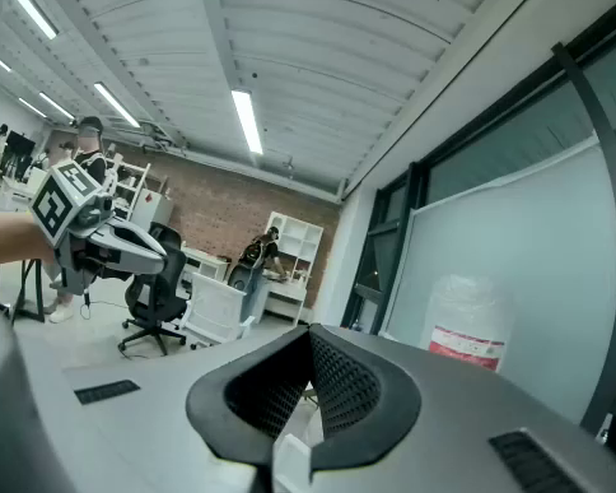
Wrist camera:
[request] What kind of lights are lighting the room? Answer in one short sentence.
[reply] Long, bright strip lights on the ceiling are lighting the room.
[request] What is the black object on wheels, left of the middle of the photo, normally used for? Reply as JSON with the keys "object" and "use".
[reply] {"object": "office chair", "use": "sitting on, usually at a desk"}
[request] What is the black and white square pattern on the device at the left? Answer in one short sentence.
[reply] It is a printed square marker, like those used for visual tracking.
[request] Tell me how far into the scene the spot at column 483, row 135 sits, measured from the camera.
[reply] 99 centimetres
